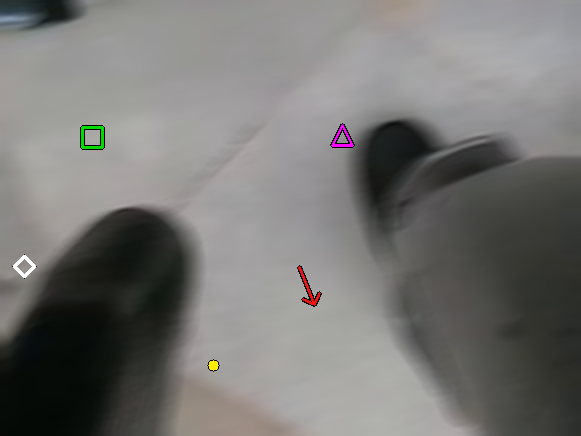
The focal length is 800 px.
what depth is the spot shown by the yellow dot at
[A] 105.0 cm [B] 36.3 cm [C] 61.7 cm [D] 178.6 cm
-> [C]
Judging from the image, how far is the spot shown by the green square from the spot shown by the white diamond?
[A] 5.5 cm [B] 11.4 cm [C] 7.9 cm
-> [B]
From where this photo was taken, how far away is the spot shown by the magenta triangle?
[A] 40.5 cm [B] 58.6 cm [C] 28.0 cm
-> [B]
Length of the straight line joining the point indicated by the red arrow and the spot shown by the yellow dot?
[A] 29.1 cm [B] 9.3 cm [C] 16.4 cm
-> [B]
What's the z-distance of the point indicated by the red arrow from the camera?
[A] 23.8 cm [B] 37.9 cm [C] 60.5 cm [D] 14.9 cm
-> [C]
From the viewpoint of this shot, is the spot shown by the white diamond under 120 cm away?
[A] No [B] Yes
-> [B]
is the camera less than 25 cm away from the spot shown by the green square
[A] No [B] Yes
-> [A]
